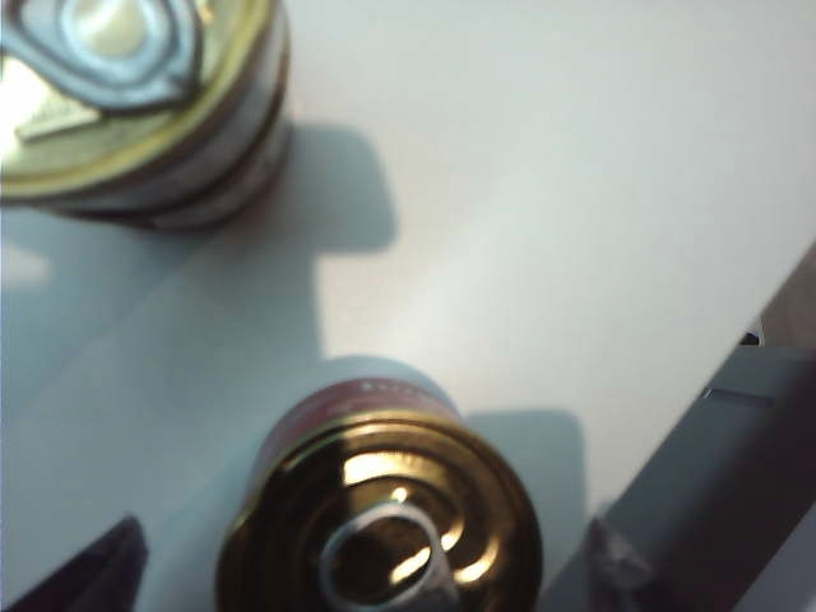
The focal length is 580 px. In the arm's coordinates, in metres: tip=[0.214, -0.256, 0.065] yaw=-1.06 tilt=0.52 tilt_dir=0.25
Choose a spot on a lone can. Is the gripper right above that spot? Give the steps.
Lone can: pixel (383, 517)
Going straight down, the gripper lands at: (361, 536)
Error right in the image ~ 0.003 m
Error up in the image ~ 0.004 m
Image right, in the arm's axes = (cos(yaw), sin(yaw)) = (cos(-1.06), sin(-1.06)) = (0.489, -0.872)
Image up, in the arm's axes = (-sin(yaw), cos(yaw)) = (0.872, 0.489)
Move = error right * image right + error up * image up = 0.003 * (0.489, -0.872) + 0.004 * (0.872, 0.489) = (0.005, -0.001) m
Target = tip + move = (0.214, -0.256) + (0.005, -0.001) = (0.219, -0.257) m
Length of the move = sqrt(0.005**2 + (-0.001)**2) = 0.005 m
Lined up (within 0.02 m)? 0.005 < 0.02, so yes
